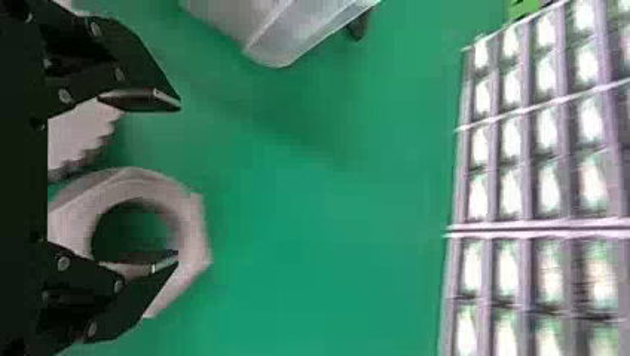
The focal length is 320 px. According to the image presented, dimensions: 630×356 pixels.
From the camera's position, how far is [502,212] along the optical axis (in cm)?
40.4

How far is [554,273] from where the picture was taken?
0.332 metres

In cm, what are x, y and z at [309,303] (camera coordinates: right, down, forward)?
(-0.6, 11.4, 29.8)

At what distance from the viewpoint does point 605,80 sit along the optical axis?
367 mm

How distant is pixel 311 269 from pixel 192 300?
0.363 feet

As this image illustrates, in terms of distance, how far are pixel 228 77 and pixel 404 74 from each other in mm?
264

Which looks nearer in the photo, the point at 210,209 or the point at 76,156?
the point at 76,156

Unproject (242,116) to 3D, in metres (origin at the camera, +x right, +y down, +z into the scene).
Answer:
(-0.065, -0.057, 0.283)

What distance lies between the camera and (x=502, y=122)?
449 mm

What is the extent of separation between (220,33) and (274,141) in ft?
0.345

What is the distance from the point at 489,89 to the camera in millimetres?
486

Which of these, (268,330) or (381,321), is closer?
(268,330)

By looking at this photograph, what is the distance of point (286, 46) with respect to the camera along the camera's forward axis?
269mm

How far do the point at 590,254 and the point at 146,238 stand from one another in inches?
15.93

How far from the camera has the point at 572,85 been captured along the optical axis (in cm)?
39.3

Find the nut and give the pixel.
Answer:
[193,223]

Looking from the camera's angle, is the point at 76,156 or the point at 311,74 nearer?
the point at 76,156

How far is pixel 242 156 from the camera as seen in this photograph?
278 mm
